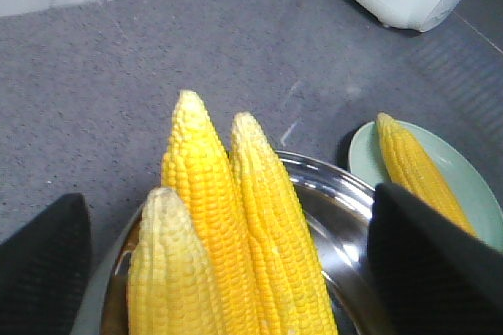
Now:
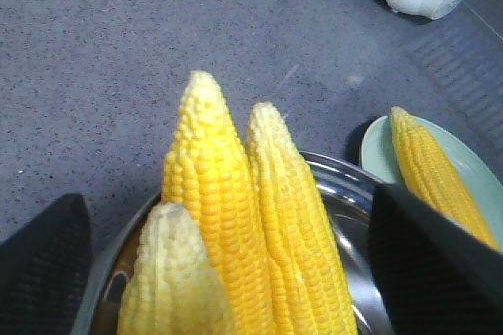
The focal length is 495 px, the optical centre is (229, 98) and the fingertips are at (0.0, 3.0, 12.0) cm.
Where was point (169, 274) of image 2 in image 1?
[163, 238]
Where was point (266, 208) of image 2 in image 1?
[247, 196]
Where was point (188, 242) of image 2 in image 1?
[176, 215]
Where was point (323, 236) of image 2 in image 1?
[294, 217]
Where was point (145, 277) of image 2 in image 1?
[145, 242]
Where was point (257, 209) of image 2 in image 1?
[237, 196]
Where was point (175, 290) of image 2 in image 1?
[167, 250]
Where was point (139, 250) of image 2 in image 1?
[141, 223]
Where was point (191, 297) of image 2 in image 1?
[179, 255]
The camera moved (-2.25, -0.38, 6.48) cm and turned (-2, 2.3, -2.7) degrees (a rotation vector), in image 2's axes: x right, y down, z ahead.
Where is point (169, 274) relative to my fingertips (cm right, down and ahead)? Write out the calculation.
Match in image 1: (163, 238)
Lens distortion: small
Corrected for the turn = (163, 238) rotated by (2, -2.3, 2.7) degrees = (137, 217)
Shift in y = 217 - 274 = -57 px
Pixels from centre = 217 - 98 = 119 px
Depth = (focal length × move down - pixels from centre × move ahead) / shift = (495 × (-0.38) - 119 × 6.48) / (-57) = (-188.1 - 771.12) / (-57) = -959.22 / (-57) = 16.8 cm
Right of the camera = (x - centre x) × depth / focal length = (169 - 229) × 16.8 / 495 = -2.0 cm
Down from the camera = (y - centre y) × depth / focal length = (274 - 98) × 16.8 / 495 = 6.0 cm
Offset = (right, down, depth) - fingertips = (-2.0, 6.0, 16.8) - (0.0, 3.0, 12.0) = (-2.0, 3.0, 4.8) cm
Would the fingertips close on that exact spot? no
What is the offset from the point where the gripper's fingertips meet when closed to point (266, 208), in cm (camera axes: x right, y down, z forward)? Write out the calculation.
Match in image 1: (247, 196)
Lens distortion: small
Corrected for the turn = (247, 196) rotated by (2, -2.3, 2.7) degrees = (223, 178)
Shift in x = 223 - 266 = -43 px
Pixels from centre = 223 - 229 = -6 px
Depth = (focal length × move right - pixels from centre × move ahead) / shift = (495 × (-2.25) - (-6) × 6.48) / (-43) = (-1113.75 - (-38.88)) / (-43) = -1074.87 / (-43) = 25.0 cm
Right of the camera = (x - centre x) × depth / focal length = (266 - 229) × 25.0 / 495 = 1.9 cm
Down from the camera = (y - centre y) × depth / focal length = (208 - 98) × 25.0 / 495 = 5.6 cm
Offset = (right, down, depth) - fingertips = (1.9, 5.6, 25.0) - (0.0, 3.0, 12.0) = (1.9, 2.6, 13.0) cm
Would the fingertips close on that exact spot? no
